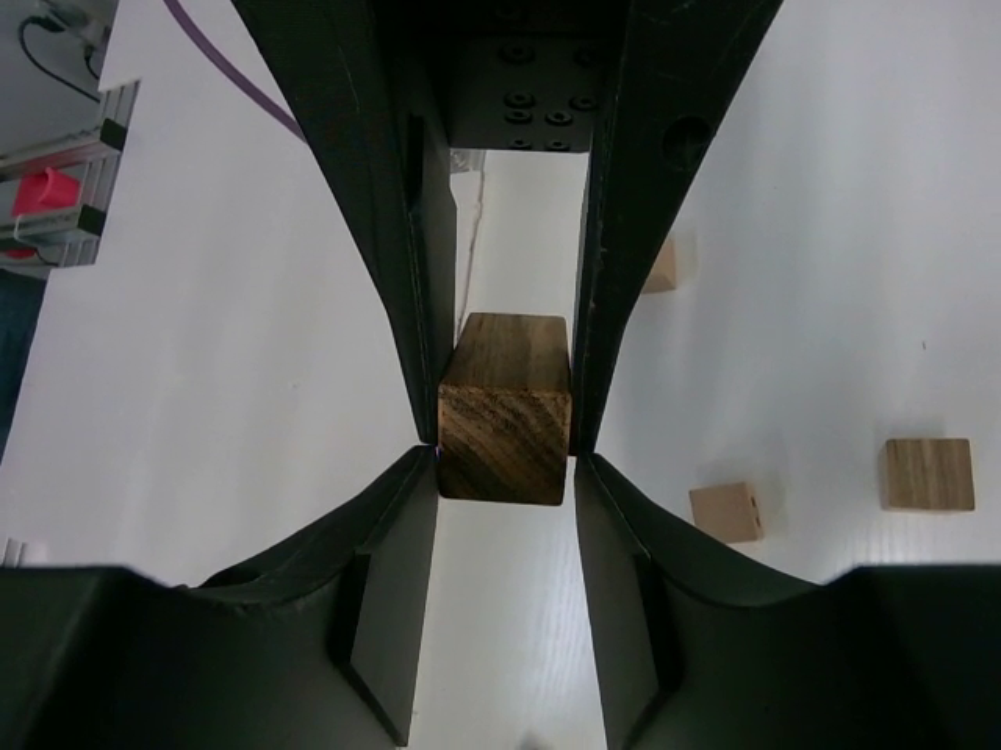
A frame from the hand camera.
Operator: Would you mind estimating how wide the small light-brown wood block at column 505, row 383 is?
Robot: roughly 3.0 cm
